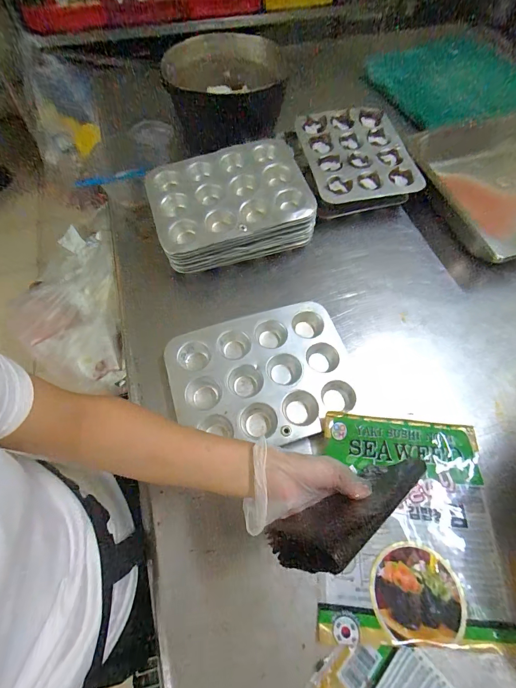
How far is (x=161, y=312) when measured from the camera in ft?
3.930

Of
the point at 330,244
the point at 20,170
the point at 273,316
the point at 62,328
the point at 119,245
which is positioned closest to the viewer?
the point at 273,316

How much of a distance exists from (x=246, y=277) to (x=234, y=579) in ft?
3.069

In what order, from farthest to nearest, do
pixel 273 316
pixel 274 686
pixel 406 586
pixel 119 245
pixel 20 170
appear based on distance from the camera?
1. pixel 20 170
2. pixel 119 245
3. pixel 273 316
4. pixel 406 586
5. pixel 274 686

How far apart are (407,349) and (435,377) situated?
2.14 inches

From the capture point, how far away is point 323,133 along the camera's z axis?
628mm

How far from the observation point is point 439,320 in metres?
0.507

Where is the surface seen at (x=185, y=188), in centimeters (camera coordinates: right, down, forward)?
(-11.6, -25.1, 53.3)

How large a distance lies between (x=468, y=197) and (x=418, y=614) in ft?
2.116

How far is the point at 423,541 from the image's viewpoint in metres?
0.372

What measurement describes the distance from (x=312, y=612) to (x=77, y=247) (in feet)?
4.382

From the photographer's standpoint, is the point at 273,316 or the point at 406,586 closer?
the point at 406,586

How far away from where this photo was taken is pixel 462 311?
512mm

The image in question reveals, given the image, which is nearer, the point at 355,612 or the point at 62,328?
the point at 355,612

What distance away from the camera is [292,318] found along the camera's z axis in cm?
49.5

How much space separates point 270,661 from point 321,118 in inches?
32.51

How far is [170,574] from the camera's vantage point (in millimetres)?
357

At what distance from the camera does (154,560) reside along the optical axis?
1.188 ft

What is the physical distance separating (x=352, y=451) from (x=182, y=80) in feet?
2.085

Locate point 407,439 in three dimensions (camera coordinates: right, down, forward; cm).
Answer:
(18.9, 12.1, 41.8)

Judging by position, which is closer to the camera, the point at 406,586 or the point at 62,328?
the point at 406,586

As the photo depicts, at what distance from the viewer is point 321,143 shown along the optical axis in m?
0.615

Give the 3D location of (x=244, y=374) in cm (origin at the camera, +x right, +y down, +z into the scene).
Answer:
(-2.0, 4.3, 46.5)
